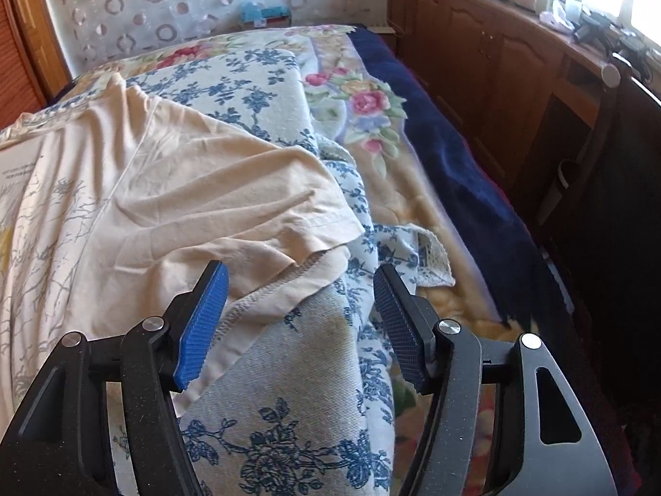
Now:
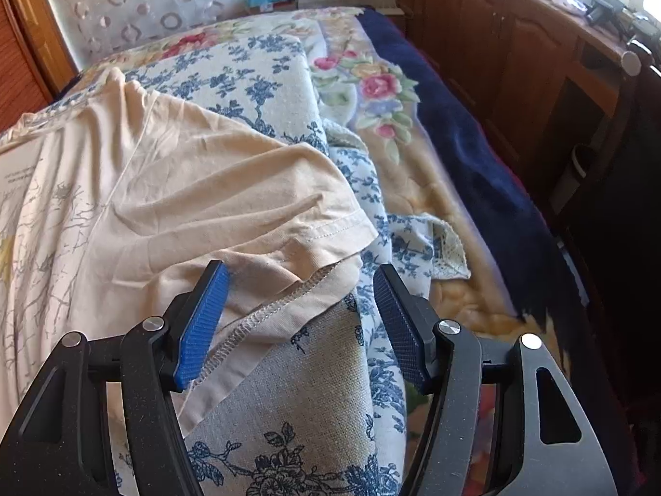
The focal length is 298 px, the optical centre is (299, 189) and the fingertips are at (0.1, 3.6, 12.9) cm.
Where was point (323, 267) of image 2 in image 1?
[315, 253]
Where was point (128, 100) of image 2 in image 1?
[130, 104]
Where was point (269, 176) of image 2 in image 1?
[265, 174]
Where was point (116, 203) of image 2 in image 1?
[118, 197]
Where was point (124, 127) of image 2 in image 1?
[126, 129]
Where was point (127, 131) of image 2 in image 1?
[129, 132]
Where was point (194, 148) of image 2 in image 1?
[194, 149]
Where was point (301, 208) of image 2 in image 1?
[295, 202]
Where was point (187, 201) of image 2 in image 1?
[188, 195]
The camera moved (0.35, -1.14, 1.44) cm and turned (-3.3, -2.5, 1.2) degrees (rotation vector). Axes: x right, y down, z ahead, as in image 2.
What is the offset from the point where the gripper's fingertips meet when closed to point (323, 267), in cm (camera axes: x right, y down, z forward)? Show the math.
In image 1: (315, 253)
Lens distortion: small
Without the rotation = (315, 253) rotated by (3.3, 2.5, -1.2) degrees = (329, 235)
Disparity in y = 235 - 267 = -32 px
Pixels from centre = 235 - 189 = 46 px
Depth = (focal length * move down - pixels from centre * move ahead) / disparity = (298 * (-1.14) - 46 * 1.44) / (-32) = (-339.72 - 66.24) / (-32) = -405.96 / (-32) = 12.7 cm
Right of the camera = (x - centre x) * depth / focal length = (323 - 299) * 12.7 / 298 = 1.0 cm
Down from the camera = (y - centre y) * depth / focal length = (267 - 189) * 12.7 / 298 = 3.3 cm
From the fingertips = (right, down, depth) - fingertips = (1.0, 3.3, 12.7) - (0.1, 3.6, 12.9) = (0.9, -0.3, -0.2) cm
If I closed now, would that point be between the fingertips? yes
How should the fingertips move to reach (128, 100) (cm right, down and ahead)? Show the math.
In image 1: (130, 104)
Lens distortion: large, but it mostly cancels out here
Without the rotation = (130, 104) rotated by (3.3, 2.5, -1.2) degrees = (142, 91)
Disparity in x = 142 - 128 = 14 px
Pixels from centre = 142 - 299 = -157 px
Depth = (focal length * move right - pixels from centre * move ahead) / disparity = (298 * 0.35 - (-157) * 1.44) / 14 = (104.3 - (-226.08)) / 14 = 330.38 / 14 = 23.6 cm
Right of the camera ≈ -15.9 cm
Down from the camera ≈ -8.3 cm
From the fingertips = (right, down, depth) - fingertips = (-15.9, -8.3, 23.6) - (0.1, 3.6, 12.9) = (-16.0, -11.9, 10.7) cm
If I closed now, would that point be between the fingertips? no
